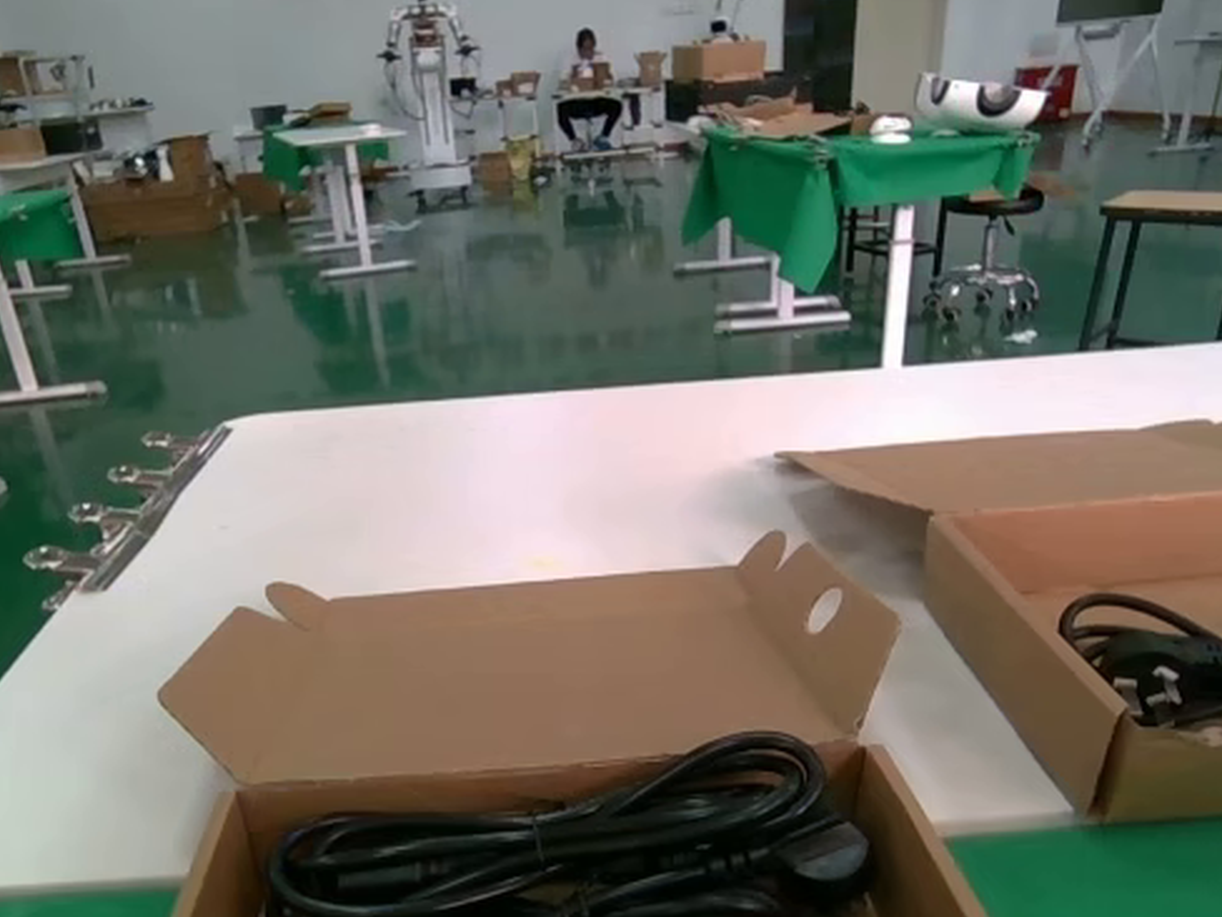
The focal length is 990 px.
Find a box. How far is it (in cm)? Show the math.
Location: (717, 58)
Edge pixels: (672, 61), (765, 61)
Span in the image = 765 − 672 = 93 px
Physical span ≈ 47.8 cm
Distance from the camera = focal length × physical span ÷ span in the image = 990 × 47.8 ÷ 93 = 508.8 cm
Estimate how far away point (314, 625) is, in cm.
49.2
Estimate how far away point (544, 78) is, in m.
5.929
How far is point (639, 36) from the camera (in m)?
5.842
